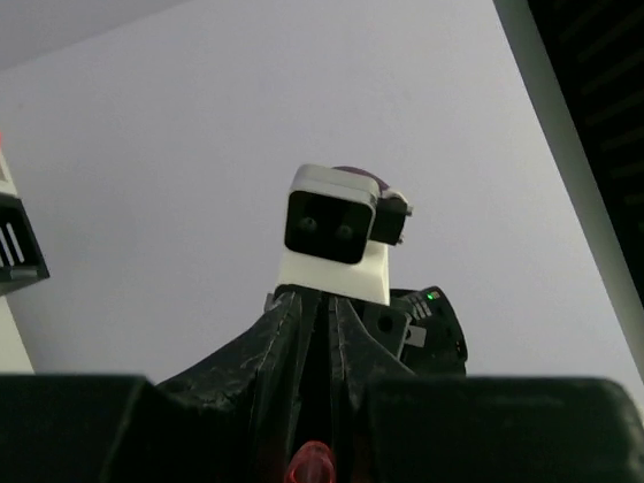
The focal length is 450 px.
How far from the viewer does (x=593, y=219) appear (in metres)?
2.38

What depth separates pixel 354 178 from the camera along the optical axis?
0.22 m

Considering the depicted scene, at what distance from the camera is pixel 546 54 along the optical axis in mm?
2434

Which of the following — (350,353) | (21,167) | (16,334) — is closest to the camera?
(350,353)

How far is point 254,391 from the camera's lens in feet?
0.24

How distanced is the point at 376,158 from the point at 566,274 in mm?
354

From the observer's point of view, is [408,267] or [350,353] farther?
[408,267]

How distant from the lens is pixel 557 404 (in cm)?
3.2

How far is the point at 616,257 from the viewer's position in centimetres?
237.4

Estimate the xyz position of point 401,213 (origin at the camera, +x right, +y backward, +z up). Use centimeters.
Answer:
(3.9, -22.1, 1.4)

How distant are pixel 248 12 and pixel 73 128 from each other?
33.6 centimetres

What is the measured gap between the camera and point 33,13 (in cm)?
64.0

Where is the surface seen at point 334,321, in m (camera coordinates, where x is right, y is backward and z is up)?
(0.003, -0.116, -0.021)

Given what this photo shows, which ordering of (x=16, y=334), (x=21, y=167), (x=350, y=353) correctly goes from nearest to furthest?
1. (x=350, y=353)
2. (x=16, y=334)
3. (x=21, y=167)

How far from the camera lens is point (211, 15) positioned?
0.73 meters

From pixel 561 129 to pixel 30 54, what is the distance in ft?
8.04

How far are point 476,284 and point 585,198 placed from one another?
6.800 ft

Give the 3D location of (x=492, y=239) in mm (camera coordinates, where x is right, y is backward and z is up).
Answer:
(271, -710, 2)

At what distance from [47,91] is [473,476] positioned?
0.87 meters

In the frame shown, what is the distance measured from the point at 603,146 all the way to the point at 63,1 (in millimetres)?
2491

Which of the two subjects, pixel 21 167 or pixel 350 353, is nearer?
pixel 350 353

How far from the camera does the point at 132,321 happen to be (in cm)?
71.4
